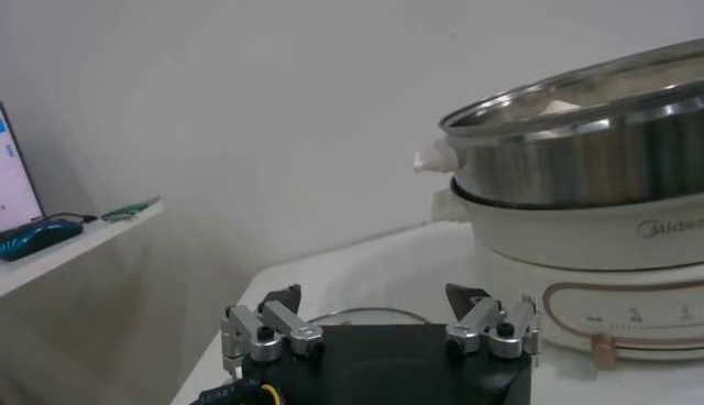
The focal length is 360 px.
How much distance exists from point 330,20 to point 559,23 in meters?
0.386

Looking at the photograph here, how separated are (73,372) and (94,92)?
2.319ft

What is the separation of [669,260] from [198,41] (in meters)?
0.731

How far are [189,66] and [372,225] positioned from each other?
1.507 feet

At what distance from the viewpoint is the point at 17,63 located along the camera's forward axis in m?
0.692

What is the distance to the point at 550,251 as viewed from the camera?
29.6cm

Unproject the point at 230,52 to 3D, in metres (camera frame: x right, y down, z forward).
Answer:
(-0.228, -0.280, 0.656)

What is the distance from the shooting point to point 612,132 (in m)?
0.237

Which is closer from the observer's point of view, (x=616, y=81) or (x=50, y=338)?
(x=616, y=81)

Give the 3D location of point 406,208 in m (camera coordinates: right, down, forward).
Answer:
(0.101, 0.005, 0.720)

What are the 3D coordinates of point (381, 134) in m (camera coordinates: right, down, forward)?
(0.048, -0.133, 0.679)

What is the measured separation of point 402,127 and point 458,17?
204 mm

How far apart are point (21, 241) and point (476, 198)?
0.587 m

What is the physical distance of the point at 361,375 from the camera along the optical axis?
14.1cm

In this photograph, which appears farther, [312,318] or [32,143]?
[32,143]

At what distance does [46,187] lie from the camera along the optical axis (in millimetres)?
764

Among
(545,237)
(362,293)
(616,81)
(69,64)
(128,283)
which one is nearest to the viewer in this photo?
(545,237)

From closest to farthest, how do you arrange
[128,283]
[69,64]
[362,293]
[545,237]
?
[545,237], [362,293], [69,64], [128,283]

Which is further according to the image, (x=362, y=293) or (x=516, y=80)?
(x=516, y=80)

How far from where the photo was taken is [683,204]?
237mm

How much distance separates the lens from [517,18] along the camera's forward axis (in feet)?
1.973

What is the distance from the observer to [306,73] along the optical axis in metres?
0.656

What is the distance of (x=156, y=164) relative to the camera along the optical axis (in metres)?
0.731
